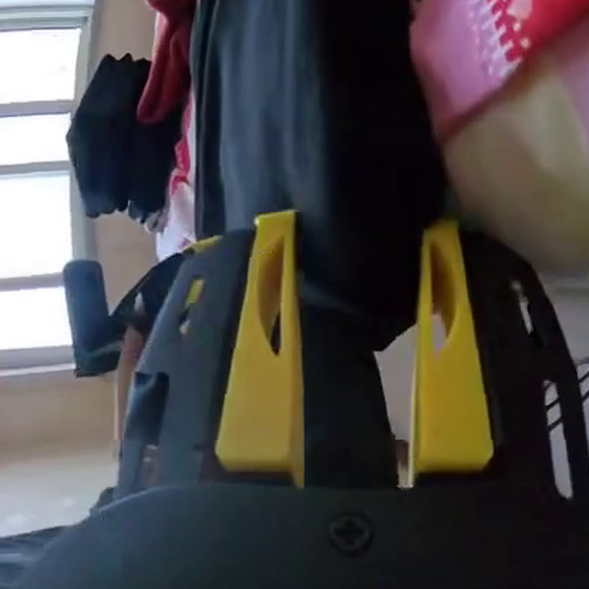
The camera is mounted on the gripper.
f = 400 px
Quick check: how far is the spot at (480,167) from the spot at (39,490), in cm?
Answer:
~156.1 cm
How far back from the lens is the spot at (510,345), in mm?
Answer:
~74 mm
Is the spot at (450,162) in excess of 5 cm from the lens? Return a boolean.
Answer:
true
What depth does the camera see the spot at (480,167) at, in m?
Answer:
~0.109 m
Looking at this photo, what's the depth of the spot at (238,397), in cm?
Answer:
~7.4 cm
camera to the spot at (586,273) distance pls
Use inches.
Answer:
~4.2 in
